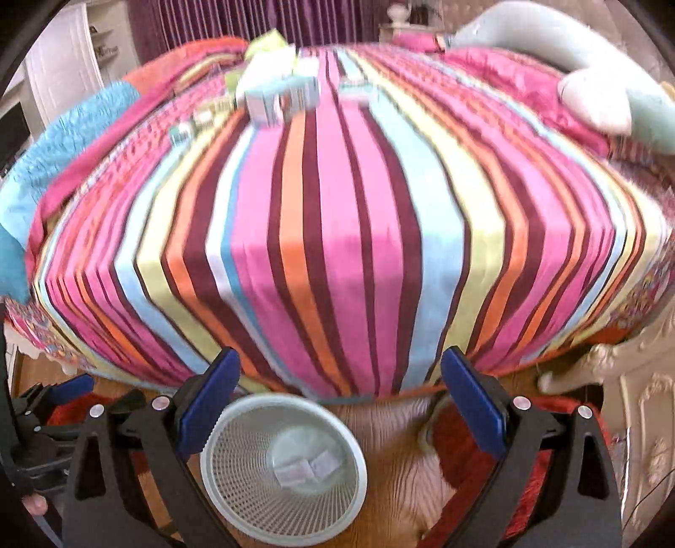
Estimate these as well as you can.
For my depth test, please say which of the point at column 429, row 471 and the point at column 484, row 211 is the farther object. Reply in plain English. -> Checking the point at column 429, row 471 against the point at column 484, row 211, the farther from the camera turns out to be the point at column 429, row 471.
Need to know the nearer one: the point at column 531, row 258 or the point at column 306, row 422. Reply in plain English. -> For the point at column 531, row 258 versus the point at column 306, row 422, closer to the camera is the point at column 531, row 258.
Where along the depth axis is the point at column 217, row 266, counting from the camera in centimetres? Reply in plain English. -> The camera sees the point at column 217, row 266 at a depth of 17.6 cm.
Camera distance of the point at column 440, row 324 in centimetres? Reply in plain English. -> Along the camera's viewing axis, the point at column 440, row 324 is 21.2 cm out.
What's the camera depth reading for the point at column 409, row 482 in centimetres? Reply in plain English. -> The camera is separated from the point at column 409, row 482 by 43.6 cm.
How far apart are the point at column 531, row 258 and the point at column 429, row 471 in real space, point to point in centimetres? Reply in plain English. -> Straight-line distance, the point at column 531, row 258 to the point at column 429, row 471: 53.9 cm.
